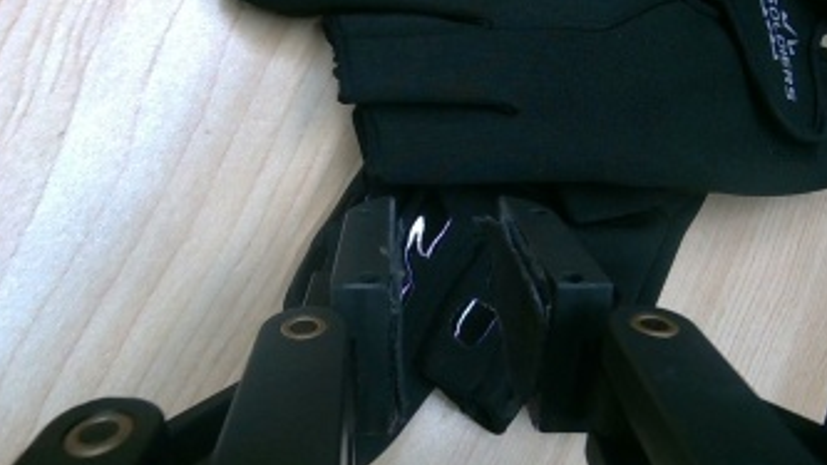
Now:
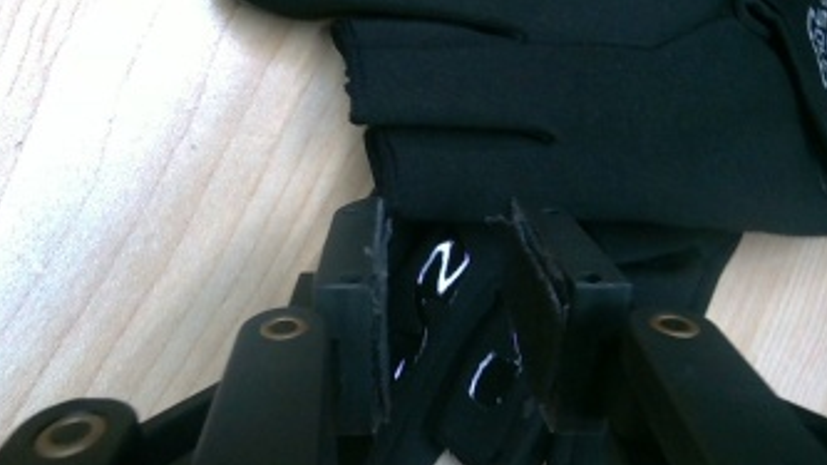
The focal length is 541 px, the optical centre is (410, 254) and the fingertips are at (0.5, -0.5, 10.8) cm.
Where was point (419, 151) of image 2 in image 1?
[399, 124]
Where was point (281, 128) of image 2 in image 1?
[283, 112]
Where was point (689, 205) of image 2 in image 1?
[644, 163]
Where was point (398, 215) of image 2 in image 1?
[386, 181]
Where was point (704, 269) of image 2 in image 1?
[668, 227]
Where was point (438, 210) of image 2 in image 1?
[417, 175]
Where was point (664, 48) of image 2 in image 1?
[615, 30]
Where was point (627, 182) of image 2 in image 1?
[586, 145]
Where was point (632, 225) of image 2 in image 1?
[595, 184]
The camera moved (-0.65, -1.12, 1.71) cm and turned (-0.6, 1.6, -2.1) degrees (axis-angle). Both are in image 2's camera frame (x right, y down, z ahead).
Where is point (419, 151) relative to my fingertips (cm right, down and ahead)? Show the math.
Match in image 1: (399, 124)
Lens distortion: small
With the camera's turn undone = (399, 124) rotated by (0.6, -1.6, 2.1) degrees = (389, 117)
Disparity in y = 117 - 151 = -34 px
Pixels from centre = 117 - 254 = -137 px
Depth = (focal length · move down - pixels from centre · move ahead) / disparity = (541 · (-1.12) - (-137) · 1.71) / (-34) = (-605.92 - (-234.27)) / (-34) = -371.65 / (-34) = 10.9 cm
Right of the camera = (x - centre x) · depth / focal length = (419 - 410) · 10.9 / 541 = 0.2 cm
Down from the camera = (y - centre y) · depth / focal length = (151 - 254) · 10.9 / 541 = -2.1 cm
Offset = (right, down, depth) - fingertips = (0.2, -2.1, 10.9) - (0.5, -0.5, 10.8) = (-0.3, -1.6, 0.1) cm
Would the fingertips close on that exact spot? maybe
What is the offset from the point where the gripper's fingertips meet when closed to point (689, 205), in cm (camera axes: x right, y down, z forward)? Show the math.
Match in image 1: (644, 163)
Lens distortion: small
With the camera's turn undone = (644, 163) rotated by (0.6, -1.6, 2.1) degrees = (630, 167)
Disparity in x = 630 - 689 = -59 px
Pixels from centre = 630 - 410 = 220 px
Depth = (focal length · move right - pixels from centre · move ahead) / disparity = (541 · (-0.65) - 220 · 1.71) / (-59) = (-351.65 - 376.2) / (-59) = -727.85 / (-59) = 12.3 cm
Right of the camera = (x - centre x) · depth / focal length = (689 - 410) · 12.3 / 541 = 6.3 cm
Down from the camera = (y - centre y) · depth / focal length = (205 - 254) · 12.3 / 541 = -1.1 cm
Offset = (right, down, depth) - fingertips = (6.3, -1.1, 12.3) - (0.5, -0.5, 10.8) = (5.8, -0.6, 1.5) cm
Would the fingertips close on that exact spot? no
